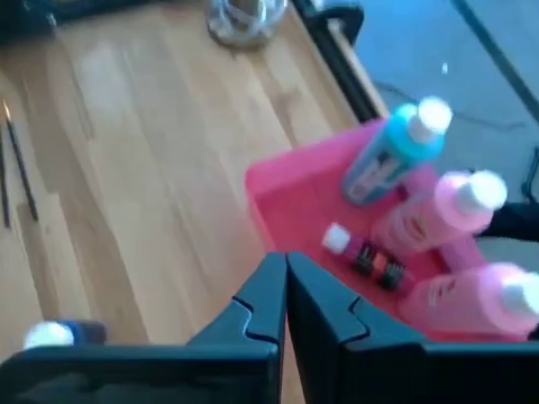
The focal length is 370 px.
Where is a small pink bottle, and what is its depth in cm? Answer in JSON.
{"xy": [493, 299], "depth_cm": 25.8}
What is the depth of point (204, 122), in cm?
43.8
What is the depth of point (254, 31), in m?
0.458
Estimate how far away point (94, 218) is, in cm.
38.9
